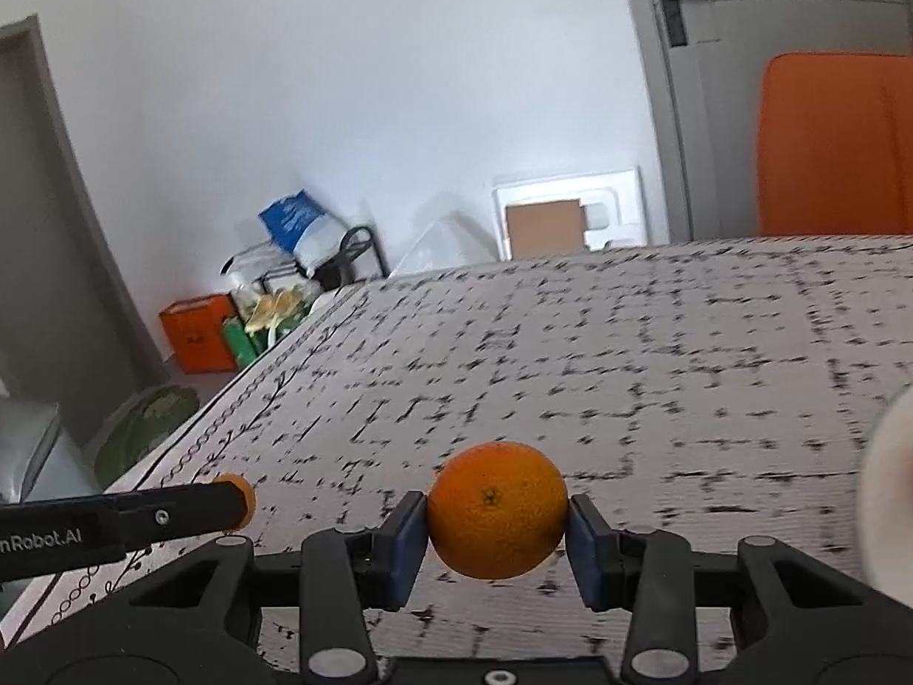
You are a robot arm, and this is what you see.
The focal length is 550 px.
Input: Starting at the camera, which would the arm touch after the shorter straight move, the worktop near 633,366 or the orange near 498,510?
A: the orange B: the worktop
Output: A: the orange
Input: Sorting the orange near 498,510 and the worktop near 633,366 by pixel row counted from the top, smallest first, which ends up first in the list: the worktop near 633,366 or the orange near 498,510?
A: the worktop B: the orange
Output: A: the worktop
